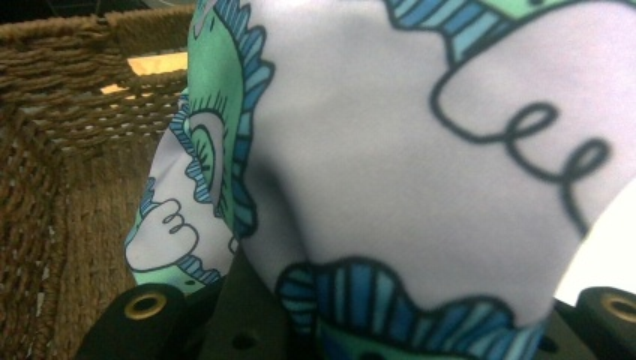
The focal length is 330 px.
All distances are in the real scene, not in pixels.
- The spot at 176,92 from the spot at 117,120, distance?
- About 0.054 m
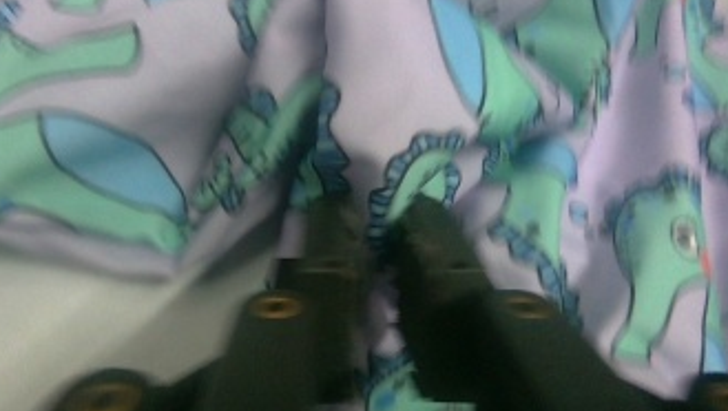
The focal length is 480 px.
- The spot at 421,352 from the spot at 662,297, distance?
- About 0.069 m
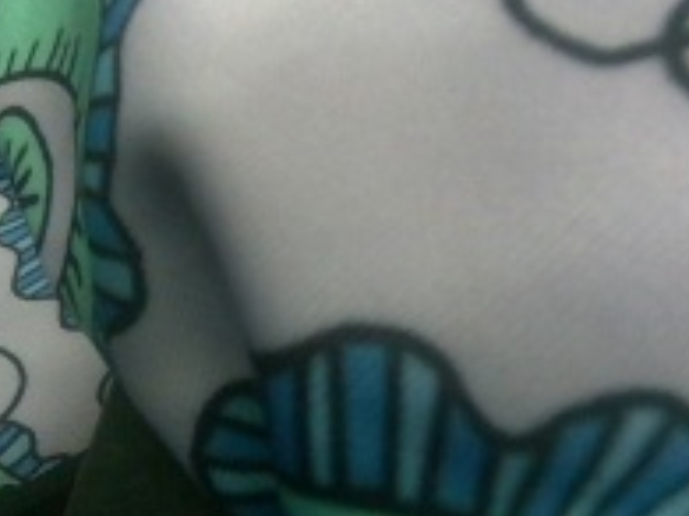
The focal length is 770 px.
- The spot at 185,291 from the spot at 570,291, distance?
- About 0.032 m
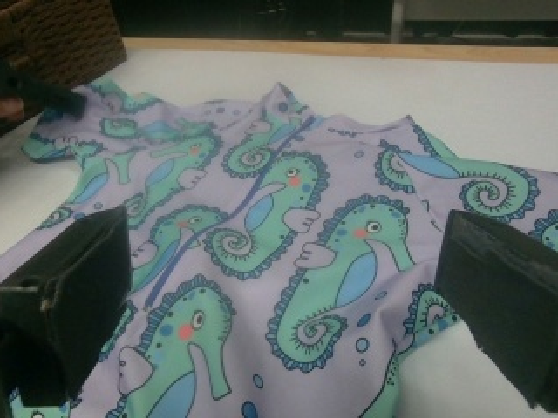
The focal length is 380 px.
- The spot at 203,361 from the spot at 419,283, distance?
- About 0.110 m
